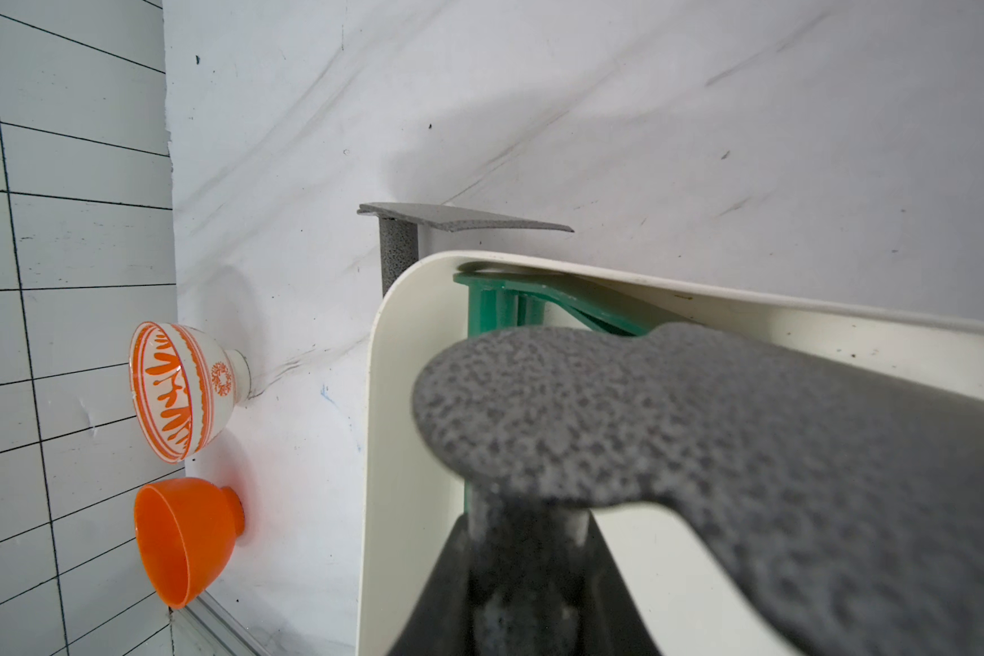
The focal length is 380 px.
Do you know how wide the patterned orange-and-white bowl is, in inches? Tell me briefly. The breadth of the patterned orange-and-white bowl is about 4.1 inches.
